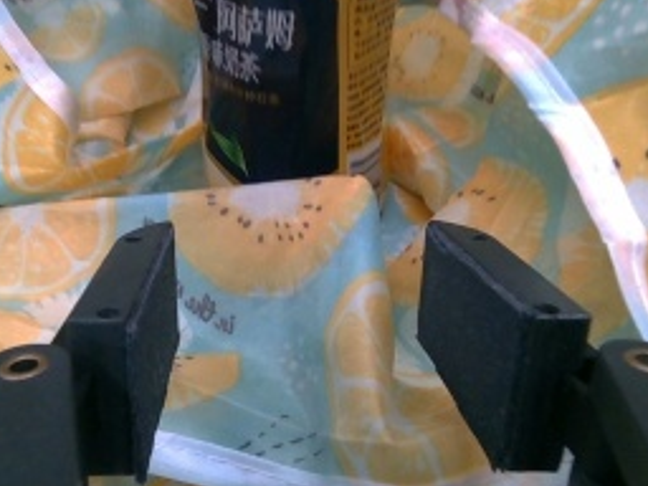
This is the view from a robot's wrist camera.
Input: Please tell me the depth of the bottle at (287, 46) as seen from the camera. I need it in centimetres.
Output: 12 centimetres.
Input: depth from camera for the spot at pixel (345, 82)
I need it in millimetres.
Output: 128 millimetres.
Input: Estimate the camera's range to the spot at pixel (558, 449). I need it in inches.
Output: 3 inches.
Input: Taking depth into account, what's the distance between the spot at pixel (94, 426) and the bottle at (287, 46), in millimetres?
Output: 86 millimetres.
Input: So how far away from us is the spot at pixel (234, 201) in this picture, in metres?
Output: 0.13 metres.
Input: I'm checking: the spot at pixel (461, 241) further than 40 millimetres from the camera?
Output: Yes.
